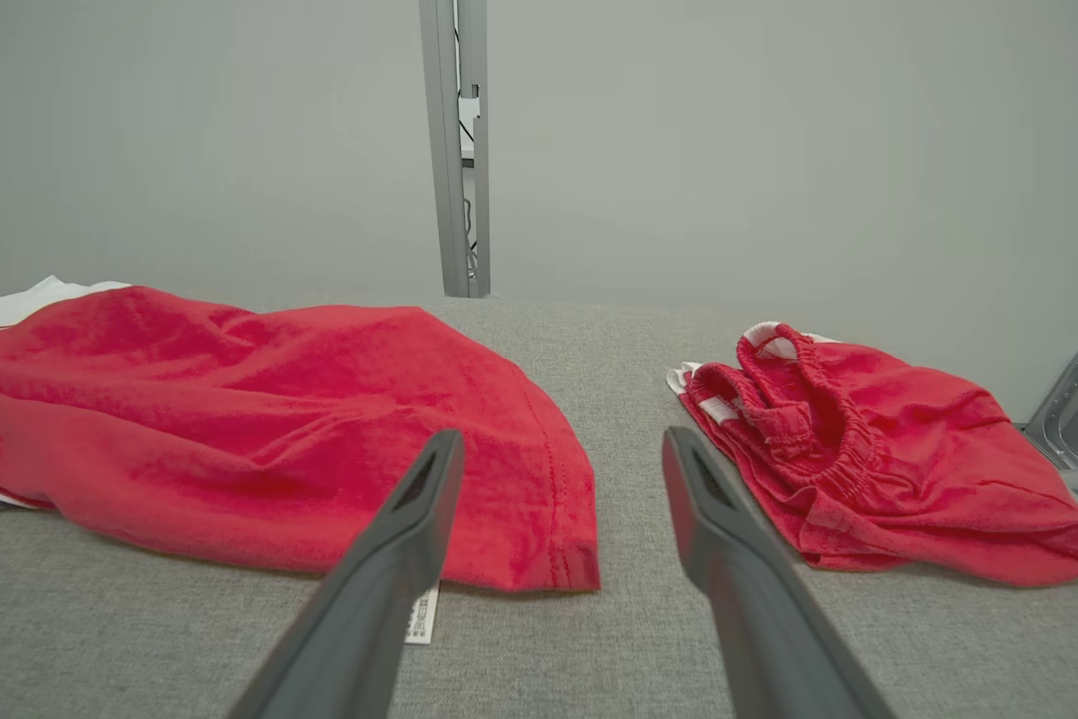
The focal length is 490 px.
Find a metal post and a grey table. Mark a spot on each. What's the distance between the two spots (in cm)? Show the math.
Metal post: at (455, 150), depth ≈ 62.0 cm
Grey table: at (617, 649), depth ≈ 16.8 cm
Difference in the image plane ≈ 42.6 cm
Depth difference = 62.0 - 16.8 = 45.2 cm
Straight-line distance = sqrt(difference in the image plane^2 + depth difference^2) = sqrt(42.6^2 + 45.2^2) = 62.1 cm
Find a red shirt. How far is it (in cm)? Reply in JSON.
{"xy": [248, 418], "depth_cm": 22.4}
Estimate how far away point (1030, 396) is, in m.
0.80
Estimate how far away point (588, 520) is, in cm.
17.9
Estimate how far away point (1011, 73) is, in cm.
55.6
